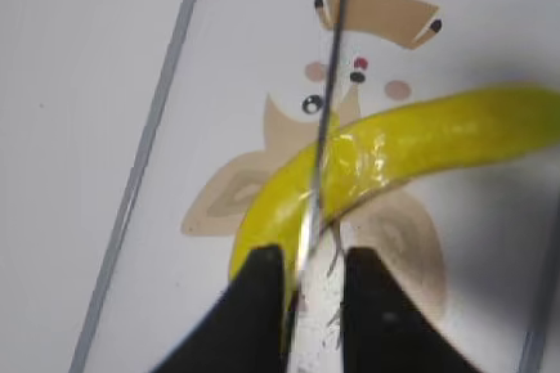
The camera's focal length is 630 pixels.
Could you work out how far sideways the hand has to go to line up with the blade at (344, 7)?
right by 0.018 meters
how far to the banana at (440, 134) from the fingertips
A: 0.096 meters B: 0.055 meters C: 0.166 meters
C
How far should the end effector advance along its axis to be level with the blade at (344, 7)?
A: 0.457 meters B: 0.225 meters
B
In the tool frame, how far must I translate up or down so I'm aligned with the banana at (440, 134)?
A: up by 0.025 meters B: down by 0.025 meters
B
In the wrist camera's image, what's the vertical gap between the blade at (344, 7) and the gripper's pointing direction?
up by 0.017 meters
